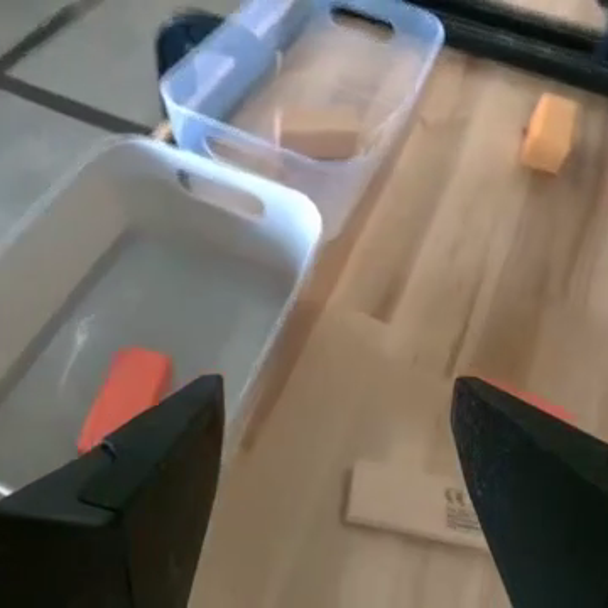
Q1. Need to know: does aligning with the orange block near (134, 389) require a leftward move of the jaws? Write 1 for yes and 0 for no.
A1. 1

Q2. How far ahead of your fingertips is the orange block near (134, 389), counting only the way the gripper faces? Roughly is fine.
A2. 15 cm.

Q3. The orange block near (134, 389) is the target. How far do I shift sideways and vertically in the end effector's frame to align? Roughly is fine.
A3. 9 cm left, 8 cm down.

